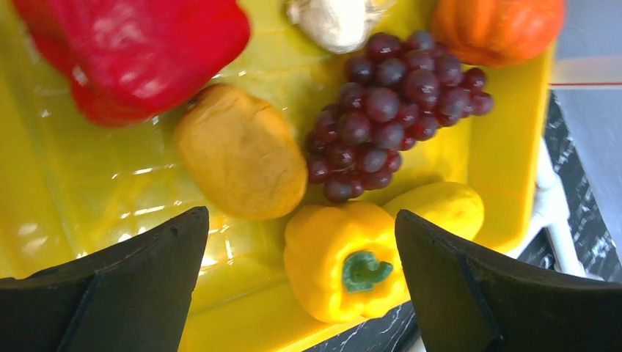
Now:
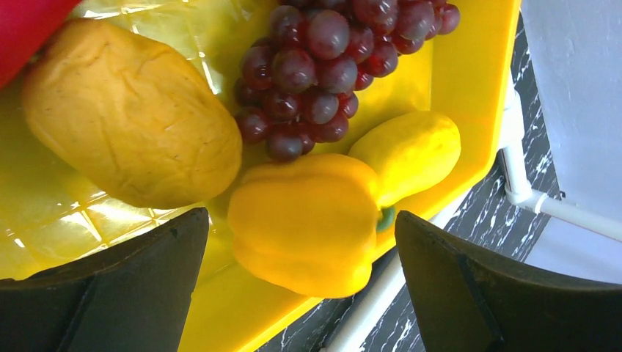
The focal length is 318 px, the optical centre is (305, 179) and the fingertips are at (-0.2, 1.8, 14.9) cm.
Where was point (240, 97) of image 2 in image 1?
[310, 147]
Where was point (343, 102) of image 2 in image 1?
[389, 158]
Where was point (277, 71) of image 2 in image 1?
[341, 127]
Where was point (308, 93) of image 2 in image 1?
[363, 147]
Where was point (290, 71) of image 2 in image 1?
[351, 127]
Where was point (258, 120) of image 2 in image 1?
[321, 165]
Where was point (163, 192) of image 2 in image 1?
[252, 204]
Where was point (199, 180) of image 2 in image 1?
[276, 198]
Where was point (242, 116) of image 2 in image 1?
[310, 161]
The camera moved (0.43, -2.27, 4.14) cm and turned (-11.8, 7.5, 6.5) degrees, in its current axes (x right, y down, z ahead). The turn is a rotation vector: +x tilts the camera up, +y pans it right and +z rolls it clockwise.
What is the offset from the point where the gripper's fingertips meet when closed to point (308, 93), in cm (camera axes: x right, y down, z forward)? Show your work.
Match in image 1: (363, 147)
Lens distortion: small
Corrected for the turn = (363, 147) rotated by (11.8, -7.5, -6.5) degrees = (314, 75)
Shift in y = 75 − 93 = -18 px
Pixels from centre = 75 − 179 = -104 px
Depth = (focal length × move down − pixels from centre × move ahead) / shift = (318 × (-2.27) − (-104) × 4.14) / (-18) = (-721.86 − (-430.56)) / (-18) = -291.3 / (-18) = 16.2 cm
Right of the camera = (x − centre x) × depth / focal length = (308 − 305) × 16.2 / 318 = 0.2 cm
Down from the camera = (y − centre y) × depth / focal length = (93 − 179) × 16.2 / 318 = -4.4 cm
From the fingertips = (right, down, depth) − fingertips = (0.2, -4.4, 16.2) − (-0.2, 1.8, 14.9) = (0.4, -6.2, 1.3) cm
Is that point where the fingertips would close? no
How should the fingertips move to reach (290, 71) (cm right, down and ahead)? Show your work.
Match in image 1: (351, 127)
Lens distortion: small, but the parallax is too slight for a reliable depth
Estimated depth ≈ 14.3 cm
Right of the camera = (x − centre x) × depth / focal length = (290 − 305) × 14.3 / 318 = -0.7 cm
Down from the camera = (y − centre y) × depth / focal length = (71 − 179) × 14.3 / 318 = -4.9 cm
From the fingertips = (right, down, depth) − fingertips = (-0.7, -4.9, 14.3) − (-0.2, 1.8, 14.9) = (-0.5, -6.7, -0.6) cm
Is that point where the fingertips would close? no
